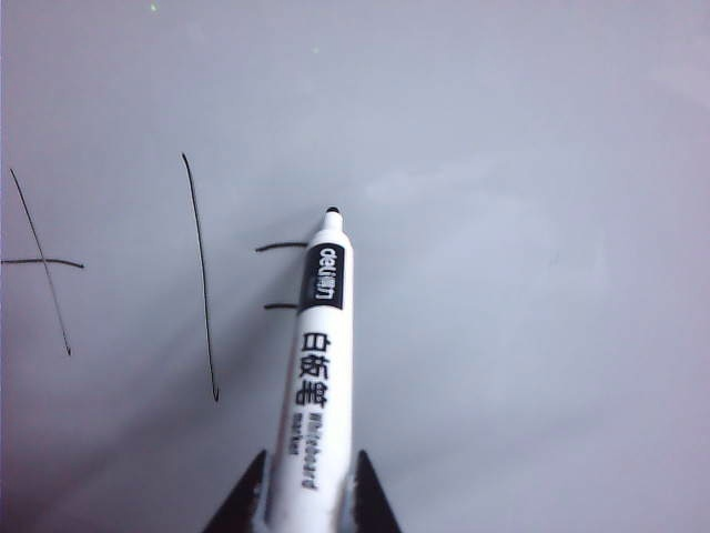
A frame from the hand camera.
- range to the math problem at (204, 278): 22 centimeters
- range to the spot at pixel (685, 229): 15 centimeters
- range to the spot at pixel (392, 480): 24 centimeters
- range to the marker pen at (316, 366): 11 centimeters
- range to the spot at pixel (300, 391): 10 centimeters
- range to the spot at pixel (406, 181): 17 centimeters
